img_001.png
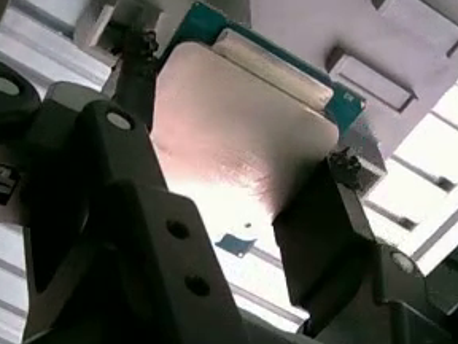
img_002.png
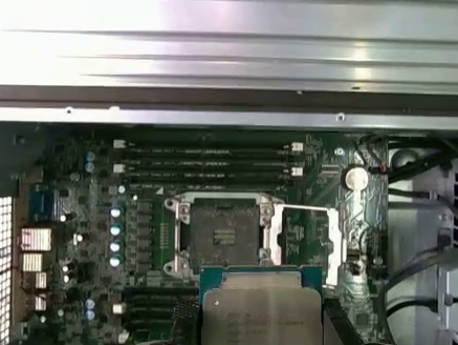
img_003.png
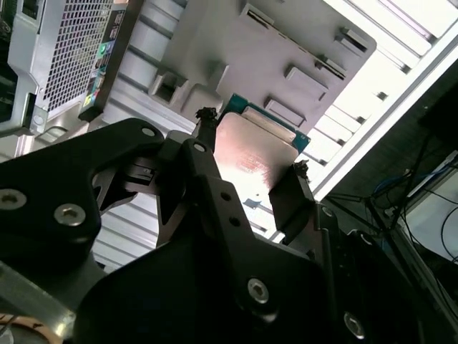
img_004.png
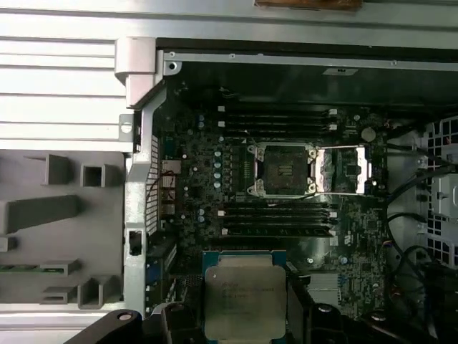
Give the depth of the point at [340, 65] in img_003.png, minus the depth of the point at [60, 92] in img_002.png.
14.0 centimetres
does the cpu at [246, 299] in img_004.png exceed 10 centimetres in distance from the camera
yep
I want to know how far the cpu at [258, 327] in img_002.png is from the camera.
14.9 centimetres
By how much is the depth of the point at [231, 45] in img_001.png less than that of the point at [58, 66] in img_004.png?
25.1 centimetres
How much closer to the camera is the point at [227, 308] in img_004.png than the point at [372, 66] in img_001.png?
24.9 centimetres
